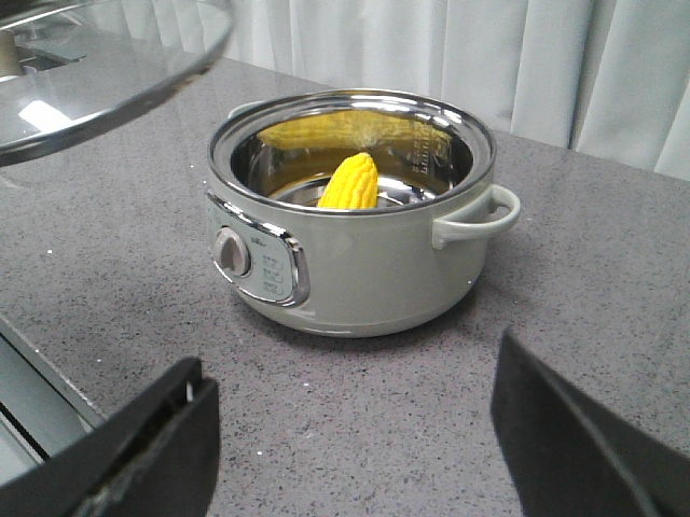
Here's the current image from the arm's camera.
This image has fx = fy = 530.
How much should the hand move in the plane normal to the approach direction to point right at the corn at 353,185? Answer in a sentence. To line the gripper up with the corn at 353,185 in its own frame, it should move 0.4 centimeters right and 4.5 centimeters down.
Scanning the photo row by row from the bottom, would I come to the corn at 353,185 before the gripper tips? Nope.
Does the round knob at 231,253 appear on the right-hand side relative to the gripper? Nope.
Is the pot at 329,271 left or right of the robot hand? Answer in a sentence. In the photo, the pot at 329,271 is found to the left of the gripper.
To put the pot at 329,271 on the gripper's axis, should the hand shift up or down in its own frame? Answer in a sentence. In the tool frame, pointing straight at the pot at 329,271 requires the gripper to move down.
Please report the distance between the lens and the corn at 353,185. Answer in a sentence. The distance between the lens and the corn at 353,185 is 47.4 centimeters.
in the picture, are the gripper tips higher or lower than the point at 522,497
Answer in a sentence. In the picture, the gripper tips appear higher than the point at 522,497.
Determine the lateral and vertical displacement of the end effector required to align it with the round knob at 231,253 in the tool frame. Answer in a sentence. Aligning the claw with the round knob at 231,253 in the end effector's frame takes 8.9 centimeters left and 7.6 centimeters down.
